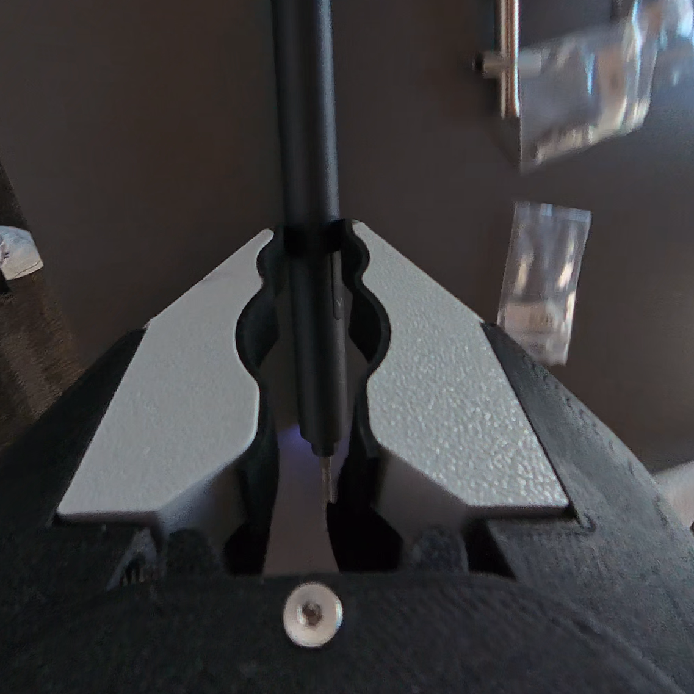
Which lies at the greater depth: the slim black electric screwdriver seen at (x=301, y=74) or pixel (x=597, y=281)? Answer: pixel (x=597, y=281)
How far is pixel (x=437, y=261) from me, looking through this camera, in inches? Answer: 7.0
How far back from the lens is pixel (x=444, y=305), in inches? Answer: 4.0
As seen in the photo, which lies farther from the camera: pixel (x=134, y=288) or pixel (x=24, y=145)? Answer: pixel (x=134, y=288)
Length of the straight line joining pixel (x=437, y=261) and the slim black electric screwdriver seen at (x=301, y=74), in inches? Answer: 3.3
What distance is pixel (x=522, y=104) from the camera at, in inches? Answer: 6.6
